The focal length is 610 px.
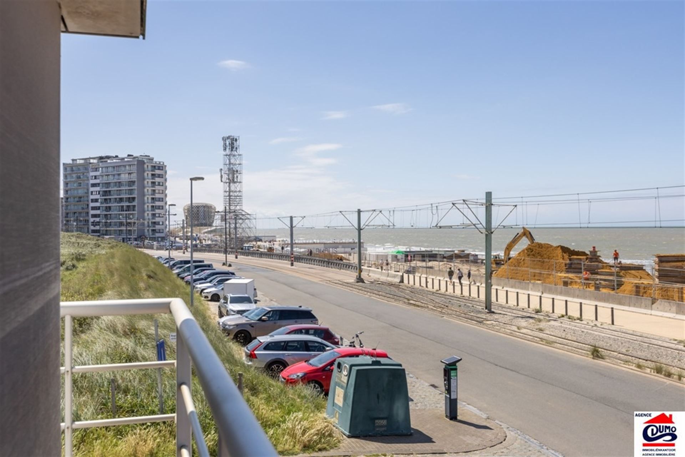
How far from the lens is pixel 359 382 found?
42.6 feet

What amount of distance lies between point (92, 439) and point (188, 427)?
18.8 feet

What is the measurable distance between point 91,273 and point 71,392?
1948cm

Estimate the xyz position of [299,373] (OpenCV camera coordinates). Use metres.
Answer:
(-1.14, 3.89, 16.34)

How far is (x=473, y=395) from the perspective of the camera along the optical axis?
16859mm

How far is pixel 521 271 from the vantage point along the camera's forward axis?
49.6 meters

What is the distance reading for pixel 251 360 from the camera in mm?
18281

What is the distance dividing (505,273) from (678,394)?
112 feet

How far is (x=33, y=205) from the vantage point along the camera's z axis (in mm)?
2215

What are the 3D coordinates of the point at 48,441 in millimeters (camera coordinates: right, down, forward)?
(-1244, 903, 2580)

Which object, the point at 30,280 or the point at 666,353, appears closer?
the point at 30,280

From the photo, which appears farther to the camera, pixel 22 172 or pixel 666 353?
pixel 666 353

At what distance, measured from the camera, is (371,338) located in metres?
25.2

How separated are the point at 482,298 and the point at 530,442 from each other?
28.3 meters

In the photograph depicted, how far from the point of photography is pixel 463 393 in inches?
674

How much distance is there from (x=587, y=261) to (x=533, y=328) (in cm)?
2234

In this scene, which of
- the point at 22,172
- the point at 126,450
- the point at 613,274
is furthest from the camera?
the point at 613,274

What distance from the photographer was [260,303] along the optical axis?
3512 centimetres

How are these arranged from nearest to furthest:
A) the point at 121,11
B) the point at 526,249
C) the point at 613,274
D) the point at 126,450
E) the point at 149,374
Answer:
the point at 121,11 → the point at 126,450 → the point at 149,374 → the point at 613,274 → the point at 526,249

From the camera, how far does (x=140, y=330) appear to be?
496 inches

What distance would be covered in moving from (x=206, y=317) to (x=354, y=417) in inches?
482

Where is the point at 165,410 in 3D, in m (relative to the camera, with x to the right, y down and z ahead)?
(-2.48, 2.54, 8.52)
